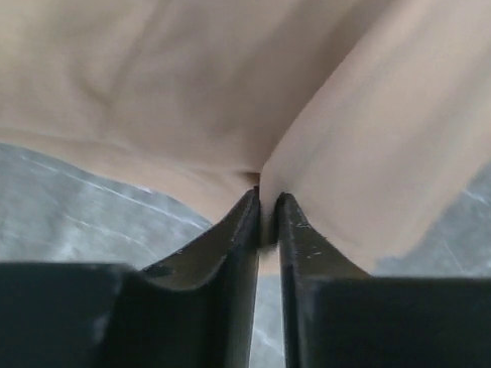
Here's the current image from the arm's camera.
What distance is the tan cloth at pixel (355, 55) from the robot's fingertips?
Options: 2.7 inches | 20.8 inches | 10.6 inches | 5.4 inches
2.7 inches
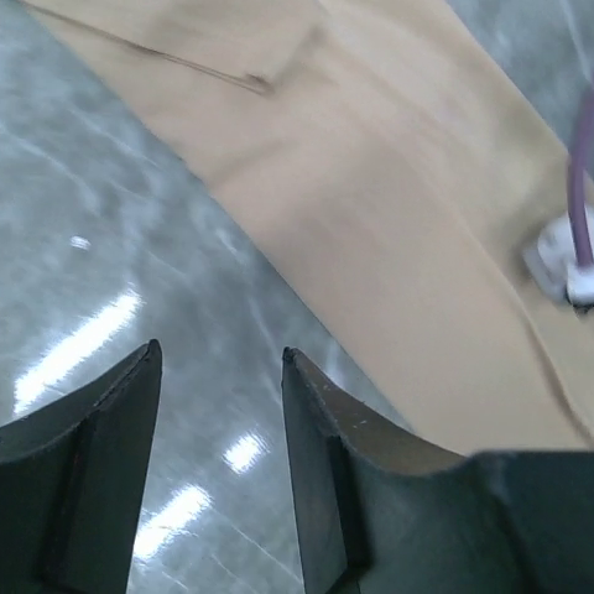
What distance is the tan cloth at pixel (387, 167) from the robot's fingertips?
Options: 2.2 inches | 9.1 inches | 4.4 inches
9.1 inches
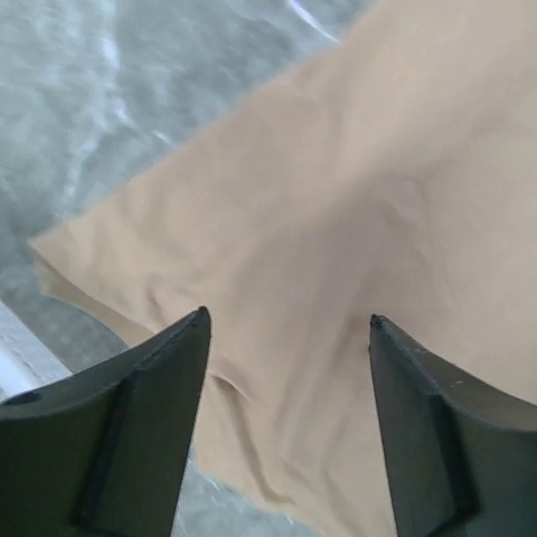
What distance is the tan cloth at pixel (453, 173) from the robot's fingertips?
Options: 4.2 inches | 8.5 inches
8.5 inches
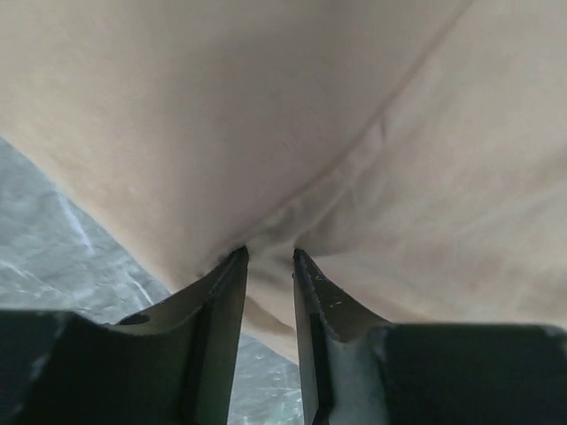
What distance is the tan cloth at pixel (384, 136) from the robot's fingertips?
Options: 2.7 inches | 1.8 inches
2.7 inches
